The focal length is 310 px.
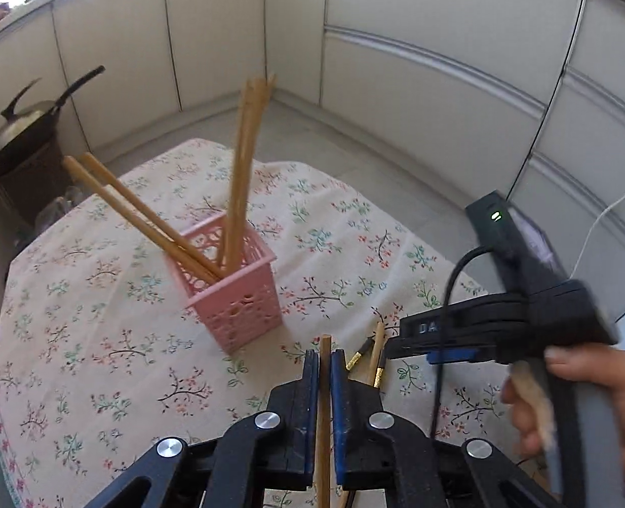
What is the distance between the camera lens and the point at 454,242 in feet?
2.493

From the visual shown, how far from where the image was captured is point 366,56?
79.0cm

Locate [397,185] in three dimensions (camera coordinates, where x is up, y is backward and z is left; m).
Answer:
(0.213, -0.911, -0.256)

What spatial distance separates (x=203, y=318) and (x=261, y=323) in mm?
70

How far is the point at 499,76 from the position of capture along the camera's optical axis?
1.691 feet

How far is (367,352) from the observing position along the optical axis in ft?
0.950

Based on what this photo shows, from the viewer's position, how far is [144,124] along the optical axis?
1.046m

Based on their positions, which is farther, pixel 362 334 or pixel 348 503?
pixel 362 334

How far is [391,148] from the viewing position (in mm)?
943

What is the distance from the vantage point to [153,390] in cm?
25.7

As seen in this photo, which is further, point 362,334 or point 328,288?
point 328,288

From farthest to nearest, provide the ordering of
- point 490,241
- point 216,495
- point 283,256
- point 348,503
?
1. point 283,256
2. point 348,503
3. point 490,241
4. point 216,495

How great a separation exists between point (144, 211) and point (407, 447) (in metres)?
0.246

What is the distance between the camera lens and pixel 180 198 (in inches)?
17.04

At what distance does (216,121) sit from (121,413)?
4.020 ft

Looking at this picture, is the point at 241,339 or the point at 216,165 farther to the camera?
the point at 216,165

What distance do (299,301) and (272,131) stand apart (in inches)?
38.29

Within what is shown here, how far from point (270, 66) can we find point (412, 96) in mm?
742

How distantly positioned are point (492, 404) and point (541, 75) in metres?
0.628

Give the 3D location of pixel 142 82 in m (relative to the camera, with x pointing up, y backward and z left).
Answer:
(0.657, -0.918, 0.641)

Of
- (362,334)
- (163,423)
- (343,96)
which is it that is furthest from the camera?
(343,96)

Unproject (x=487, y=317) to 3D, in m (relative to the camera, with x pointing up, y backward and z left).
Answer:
(-0.033, -0.147, -0.094)

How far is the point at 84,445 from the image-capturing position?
206 millimetres
